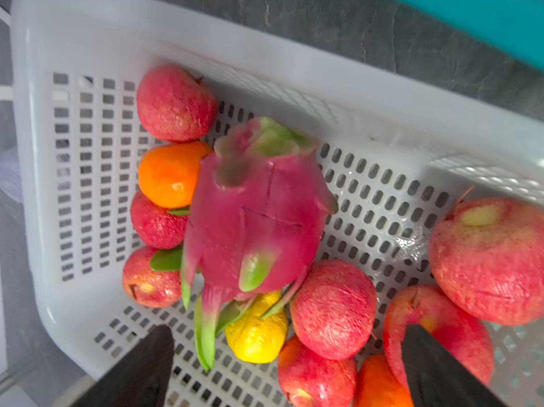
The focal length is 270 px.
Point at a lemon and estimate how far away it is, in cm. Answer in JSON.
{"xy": [257, 336], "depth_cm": 20.8}
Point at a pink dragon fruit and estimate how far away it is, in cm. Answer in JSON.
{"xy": [257, 211], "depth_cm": 14.2}
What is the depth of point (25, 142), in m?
0.178
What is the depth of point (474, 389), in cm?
6.8
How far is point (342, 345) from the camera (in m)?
0.168
